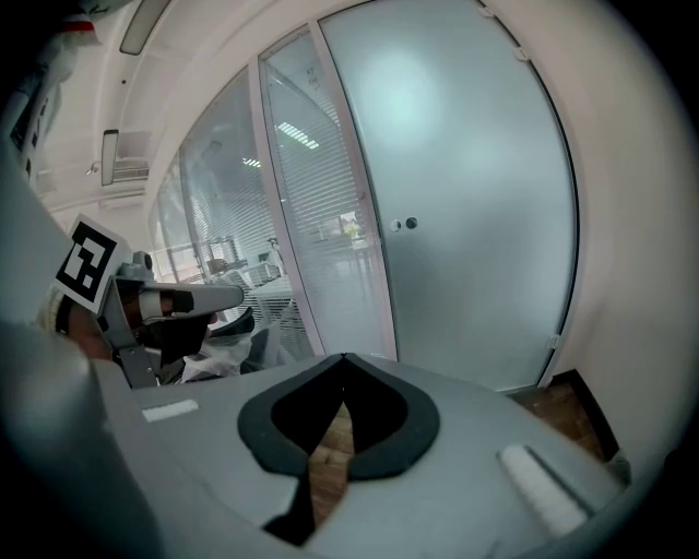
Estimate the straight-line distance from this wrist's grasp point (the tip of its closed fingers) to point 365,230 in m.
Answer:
0.57

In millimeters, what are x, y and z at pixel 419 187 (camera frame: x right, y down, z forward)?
(254, -321, 525)

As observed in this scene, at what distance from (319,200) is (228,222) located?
2.258 feet

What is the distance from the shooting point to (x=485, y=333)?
590 millimetres

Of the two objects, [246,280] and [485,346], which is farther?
[246,280]

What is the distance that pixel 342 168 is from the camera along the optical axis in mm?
577

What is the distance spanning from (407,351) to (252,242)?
1.03 m

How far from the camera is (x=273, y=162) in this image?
65.2 centimetres

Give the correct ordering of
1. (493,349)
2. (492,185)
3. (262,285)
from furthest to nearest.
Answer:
(262,285)
(493,349)
(492,185)

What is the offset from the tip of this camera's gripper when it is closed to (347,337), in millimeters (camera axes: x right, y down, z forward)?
(-1, 271, 728)

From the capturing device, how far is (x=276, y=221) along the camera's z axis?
74.0 cm

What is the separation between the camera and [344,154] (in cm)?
55.3

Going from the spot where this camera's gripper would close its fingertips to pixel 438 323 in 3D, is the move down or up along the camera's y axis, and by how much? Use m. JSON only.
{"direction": "down", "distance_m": 0.155}

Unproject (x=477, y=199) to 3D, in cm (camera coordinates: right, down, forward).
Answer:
(45.1, -27.1, 46.2)

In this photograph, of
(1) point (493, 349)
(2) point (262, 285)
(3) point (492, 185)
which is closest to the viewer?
(3) point (492, 185)

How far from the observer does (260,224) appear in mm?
801

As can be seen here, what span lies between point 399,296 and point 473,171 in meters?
0.56

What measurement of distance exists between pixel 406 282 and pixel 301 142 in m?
0.76

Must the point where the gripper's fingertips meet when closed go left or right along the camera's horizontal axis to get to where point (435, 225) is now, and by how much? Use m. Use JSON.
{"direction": "right", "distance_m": 0.320}

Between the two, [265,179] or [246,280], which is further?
[246,280]

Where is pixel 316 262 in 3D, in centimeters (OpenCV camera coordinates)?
(-15.5, -6.4, 75.7)

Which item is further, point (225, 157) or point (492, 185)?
point (225, 157)

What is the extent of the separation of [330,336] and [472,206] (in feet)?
2.90

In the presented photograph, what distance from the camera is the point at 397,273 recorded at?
656mm

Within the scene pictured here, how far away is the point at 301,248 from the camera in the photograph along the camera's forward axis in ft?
2.48

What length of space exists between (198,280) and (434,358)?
6.826 ft

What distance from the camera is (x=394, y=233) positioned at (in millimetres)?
610
